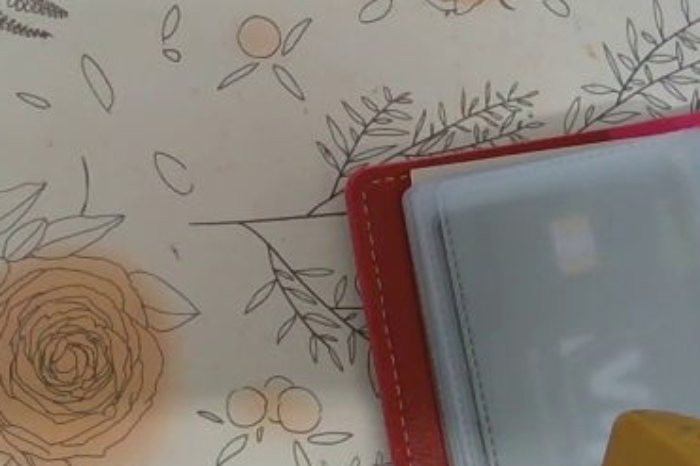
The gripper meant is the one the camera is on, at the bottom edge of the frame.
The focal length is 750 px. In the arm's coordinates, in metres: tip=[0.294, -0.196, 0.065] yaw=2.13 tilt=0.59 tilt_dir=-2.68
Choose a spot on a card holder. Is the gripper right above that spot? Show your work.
Card holder: at (566, 329)
Spot straight below the gripper: (254, 390)
Gap right in the picture ≈ 0.060 m
Gap up in the picture ≈ 0.011 m
Picture right, in the arm's axes = (cos(yaw), sin(yaw)) = (cos(2.13), sin(2.13)) = (-0.531, 0.848)
Picture up, in the arm's axes = (-sin(yaw), cos(yaw)) = (-0.848, -0.531)
Move = gap right × picture right + gap up × picture up = 0.060 × (-0.531, 0.848) + 0.011 × (-0.848, -0.531) = (-0.041, 0.045) m
Goal = tip + move = (0.294, -0.196) + (-0.041, 0.045) = (0.253, -0.151) m
Length of the move = √((-0.041)² + 0.045²) = 0.061 m
Lined up (within 0.02 m)? 0.061 ≥ 0.02, so no
